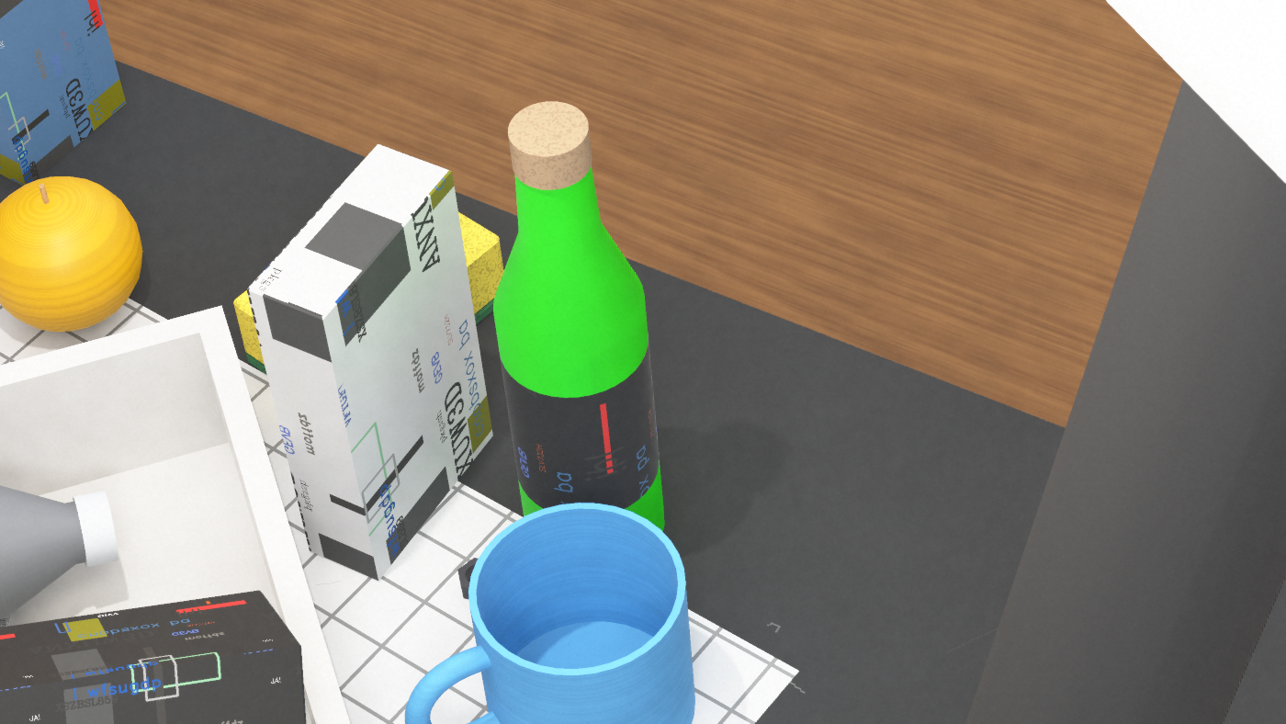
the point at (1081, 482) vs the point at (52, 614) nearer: the point at (1081, 482)
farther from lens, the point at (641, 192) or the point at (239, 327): the point at (641, 192)
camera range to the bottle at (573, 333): 1079 mm
